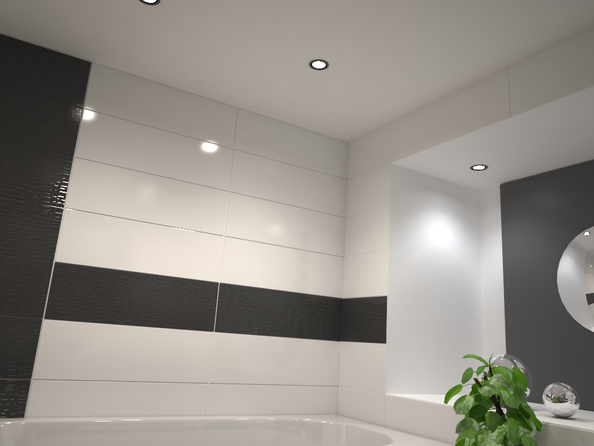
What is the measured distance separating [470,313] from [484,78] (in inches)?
61.4

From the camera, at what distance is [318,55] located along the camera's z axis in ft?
8.70

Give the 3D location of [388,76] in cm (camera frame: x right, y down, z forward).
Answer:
(50, -71, 281)

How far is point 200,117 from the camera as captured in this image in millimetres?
3157

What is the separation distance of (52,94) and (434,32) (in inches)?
77.8

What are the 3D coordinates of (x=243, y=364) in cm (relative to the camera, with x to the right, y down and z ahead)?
(-31, 93, 300)

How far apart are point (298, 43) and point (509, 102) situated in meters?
1.10

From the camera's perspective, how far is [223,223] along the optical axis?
3.10 metres

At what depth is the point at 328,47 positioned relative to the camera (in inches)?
101

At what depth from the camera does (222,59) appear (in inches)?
108

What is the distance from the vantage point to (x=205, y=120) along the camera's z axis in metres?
3.17

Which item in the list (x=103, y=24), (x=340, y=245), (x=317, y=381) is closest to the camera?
(x=103, y=24)

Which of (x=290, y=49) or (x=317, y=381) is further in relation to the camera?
(x=317, y=381)

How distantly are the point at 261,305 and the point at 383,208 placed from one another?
3.21 feet

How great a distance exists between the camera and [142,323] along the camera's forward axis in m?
2.75

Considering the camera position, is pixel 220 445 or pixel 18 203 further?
pixel 220 445

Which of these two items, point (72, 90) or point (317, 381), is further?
point (317, 381)

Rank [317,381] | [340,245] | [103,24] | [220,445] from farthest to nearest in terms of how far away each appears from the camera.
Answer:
[340,245]
[317,381]
[220,445]
[103,24]

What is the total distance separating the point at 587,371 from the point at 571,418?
0.62 metres

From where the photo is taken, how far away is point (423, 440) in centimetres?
252

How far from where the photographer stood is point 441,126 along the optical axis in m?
2.96

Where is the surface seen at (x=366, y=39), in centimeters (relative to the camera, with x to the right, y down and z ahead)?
(34, -80, 248)

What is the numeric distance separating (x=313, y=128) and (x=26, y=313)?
6.77 feet
